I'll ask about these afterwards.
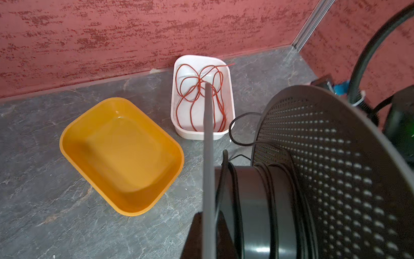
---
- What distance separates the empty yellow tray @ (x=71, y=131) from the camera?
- 14.7 in.
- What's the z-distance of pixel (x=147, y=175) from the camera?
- 16.1 in.
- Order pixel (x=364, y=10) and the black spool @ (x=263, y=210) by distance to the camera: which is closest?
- The black spool @ (x=263, y=210).
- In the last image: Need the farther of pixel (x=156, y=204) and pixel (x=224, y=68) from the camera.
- Pixel (x=224, y=68).
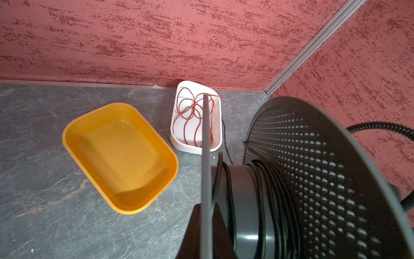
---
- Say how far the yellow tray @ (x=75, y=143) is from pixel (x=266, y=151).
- 16.1 in.
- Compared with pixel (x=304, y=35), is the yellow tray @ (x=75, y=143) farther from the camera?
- No.
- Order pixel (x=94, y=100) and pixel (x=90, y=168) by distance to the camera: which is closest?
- Pixel (x=90, y=168).
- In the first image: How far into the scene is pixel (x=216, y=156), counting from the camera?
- 18.0 in.
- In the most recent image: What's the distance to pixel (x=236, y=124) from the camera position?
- 24.0 in.
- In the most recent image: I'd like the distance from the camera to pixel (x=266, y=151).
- 5.7 in.
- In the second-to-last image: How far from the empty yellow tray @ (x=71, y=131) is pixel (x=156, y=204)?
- 9.4 in.
